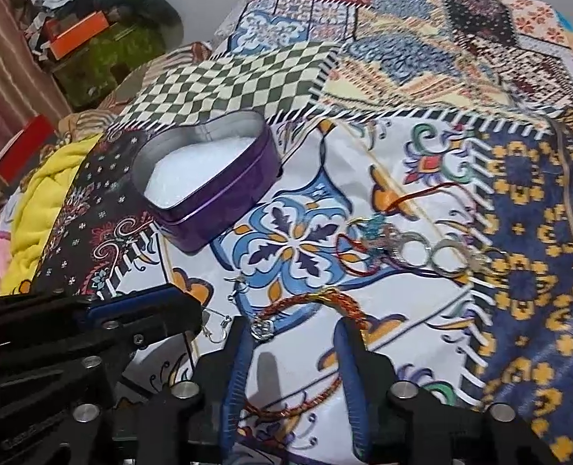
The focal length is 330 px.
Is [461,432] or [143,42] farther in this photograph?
[143,42]

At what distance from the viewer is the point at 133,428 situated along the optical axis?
0.06m

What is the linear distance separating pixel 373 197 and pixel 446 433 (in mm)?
145

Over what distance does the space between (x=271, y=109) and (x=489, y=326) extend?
0.696 ft

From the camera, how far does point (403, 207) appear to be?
0.588 feet

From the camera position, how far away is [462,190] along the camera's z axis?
6.64 inches

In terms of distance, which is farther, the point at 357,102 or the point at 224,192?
the point at 357,102

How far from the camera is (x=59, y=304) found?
0.13m

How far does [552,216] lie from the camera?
0.495ft

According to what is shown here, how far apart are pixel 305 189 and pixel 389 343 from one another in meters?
0.11

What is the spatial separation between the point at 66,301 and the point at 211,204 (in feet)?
0.31

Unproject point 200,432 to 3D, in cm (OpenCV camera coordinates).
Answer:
(-1.9, 4.4, 6.2)

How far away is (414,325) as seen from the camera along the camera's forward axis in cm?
13.5

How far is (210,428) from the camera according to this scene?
6.3cm

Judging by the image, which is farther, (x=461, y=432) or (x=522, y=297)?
(x=522, y=297)

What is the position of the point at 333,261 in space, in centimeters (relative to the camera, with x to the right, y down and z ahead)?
(2.4, 1.5, 16.8)

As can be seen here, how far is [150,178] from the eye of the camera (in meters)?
0.22
